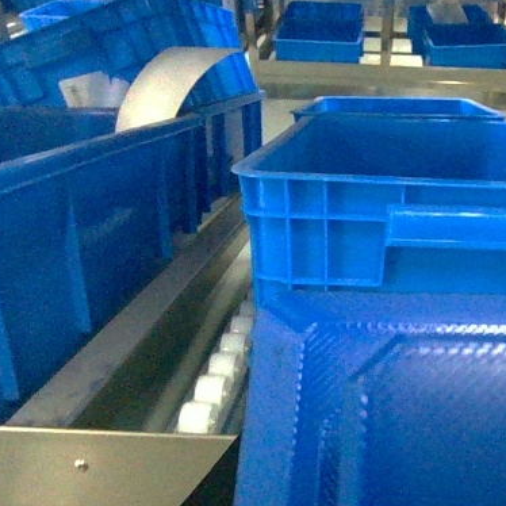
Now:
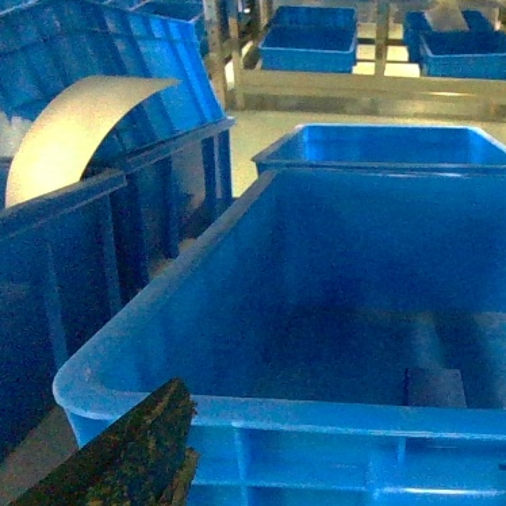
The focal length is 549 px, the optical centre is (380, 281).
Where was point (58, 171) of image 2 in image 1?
[159, 109]
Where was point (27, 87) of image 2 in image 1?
[126, 55]
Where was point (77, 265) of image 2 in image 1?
[174, 177]
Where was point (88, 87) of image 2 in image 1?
[174, 53]
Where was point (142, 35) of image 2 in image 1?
[201, 19]
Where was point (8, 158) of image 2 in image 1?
[113, 108]
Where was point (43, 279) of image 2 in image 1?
[158, 179]
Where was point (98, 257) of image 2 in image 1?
[184, 176]
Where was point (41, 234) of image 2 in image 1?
[158, 147]
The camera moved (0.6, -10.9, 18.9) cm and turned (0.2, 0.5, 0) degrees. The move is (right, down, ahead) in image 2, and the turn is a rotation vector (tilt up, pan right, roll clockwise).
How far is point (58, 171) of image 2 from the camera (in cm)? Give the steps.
In image 1: (159, 109)
Lens distortion: small
Corrected for the turn = (159, 109) rotated by (-0.2, -0.5, 0) degrees = (154, 110)
Shift in x = 154 − 58 = 96 px
Pixels from centre = 154 − 380 = -226 px
Depth = (focal length × move right − pixels from centre × move ahead) / shift = (549 × 0.6 − (-226) × 18.9) / 96 = (329.4 − (-4271.4)) / 96 = 4600.8 / 96 = 47.9 cm
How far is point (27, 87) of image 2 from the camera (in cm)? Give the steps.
In image 1: (126, 55)
Lens distortion: small
Corrected for the turn = (126, 55) rotated by (-0.2, -0.5, 0) degrees = (121, 56)
Shift in x = 121 − 27 = 94 px
Pixels from centre = 121 − 380 = -259 px
Depth = (focal length × move right − pixels from centre × move ahead) / shift = (549 × 0.6 − (-259) × 18.9) / 94 = (329.4 − (-4895.1)) / 94 = 5224.5 / 94 = 55.6 cm
